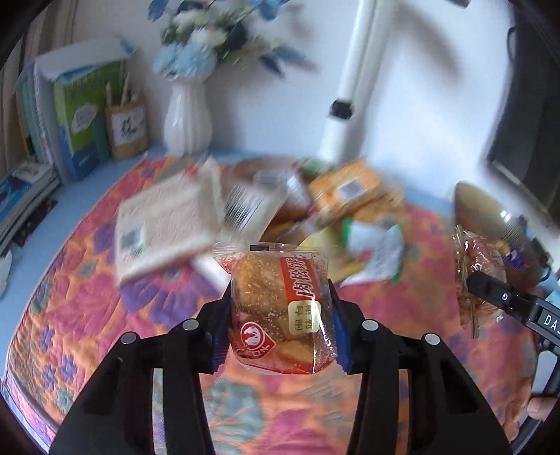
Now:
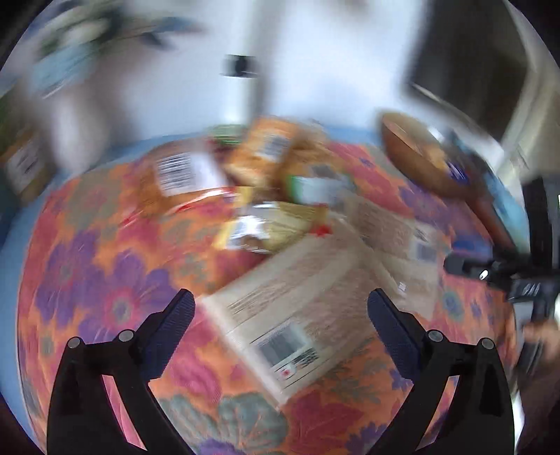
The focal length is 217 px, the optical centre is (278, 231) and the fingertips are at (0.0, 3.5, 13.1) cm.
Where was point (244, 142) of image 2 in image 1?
[327, 176]
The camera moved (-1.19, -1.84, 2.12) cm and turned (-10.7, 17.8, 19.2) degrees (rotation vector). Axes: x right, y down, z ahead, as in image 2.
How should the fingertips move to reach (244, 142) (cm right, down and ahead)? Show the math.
Match in image 1: (327, 176)
Lens distortion: too large to triangulate
Depth by eye ≈ 23.2 cm
Right of the camera ≈ -3.9 cm
Down from the camera ≈ -10.2 cm
Offset = (right, down, depth) − fingertips = (-3.9, -10.2, 23.2) − (0.0, 3.5, 13.1) = (-3.9, -13.7, 10.1) cm
Would the fingertips close on that exact spot? no
